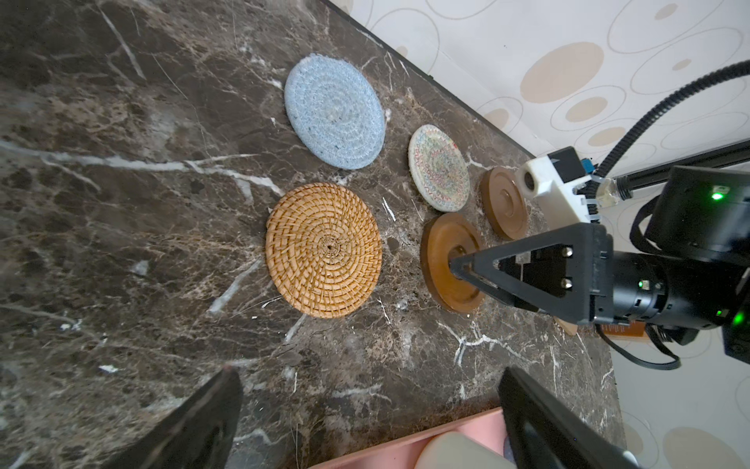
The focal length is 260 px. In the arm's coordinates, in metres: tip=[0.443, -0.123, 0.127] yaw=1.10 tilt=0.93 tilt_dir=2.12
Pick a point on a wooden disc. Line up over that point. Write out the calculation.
Wooden disc: at (449, 235)
Going straight down, the gripper lands at: (273, 352)
Offset right in the picture ≈ 0.186 m
Offset up in the picture ≈ 0.107 m
Picture right, in the arm's axes = (cos(yaw), sin(yaw)) = (cos(1.10), sin(1.10)) = (0.454, 0.891)
Picture up, in the arm's axes = (-sin(yaw), cos(yaw)) = (-0.891, 0.454)
Move = offset right × picture right + offset up × picture up = 0.186 × (0.454, 0.891) + 0.107 × (-0.891, 0.454) = (-0.011, 0.214) m
New position = tip + move = (0.443, -0.123) + (-0.011, 0.214) = (0.432, 0.091) m
Length of the move = √((-0.011)² + 0.214²) = 0.214 m
Lined up before the move (within 0.02 m)? 0.214 ≥ 0.02, so no
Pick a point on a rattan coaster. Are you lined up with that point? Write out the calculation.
Rattan coaster: at (324, 249)
Going straight down, the gripper lands at: (273, 352)
Offset right in the picture ≈ 0.032 m
Offset up in the picture ≈ 0.072 m
Picture right, in the arm's axes = (cos(yaw), sin(yaw)) = (cos(1.10), sin(1.10)) = (0.454, 0.891)
Picture up, in the arm's axes = (-sin(yaw), cos(yaw)) = (-0.891, 0.454)
Move = offset right × picture right + offset up × picture up = 0.032 × (0.454, 0.891) + 0.072 × (-0.891, 0.454) = (-0.050, 0.061) m
New position = tip + move = (0.443, -0.123) + (-0.050, 0.061) = (0.393, -0.062) m
Length of the move = √((-0.050)² + 0.061²) = 0.079 m
Lined up (within 0.02 m)? 0.079 ≥ 0.02, so no
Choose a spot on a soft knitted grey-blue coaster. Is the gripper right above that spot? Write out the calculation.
Soft knitted grey-blue coaster: at (334, 111)
Going straight down, the gripper lands at: (273, 352)
Offset right in the picture ≈ 0.033 m
Offset up in the picture ≈ 0.195 m
Picture right, in the arm's axes = (cos(yaw), sin(yaw)) = (cos(1.10), sin(1.10)) = (0.454, 0.891)
Picture up, in the arm's axes = (-sin(yaw), cos(yaw)) = (-0.891, 0.454)
Move = offset right × picture right + offset up × picture up = 0.033 × (0.454, 0.891) + 0.195 × (-0.891, 0.454) = (-0.159, 0.118) m
New position = tip + move = (0.443, -0.123) + (-0.159, 0.118) = (0.284, -0.005) m
Length of the move = √((-0.159)² + 0.118²) = 0.198 m
Lined up (within 0.02 m)? 0.198 ≥ 0.02, so no
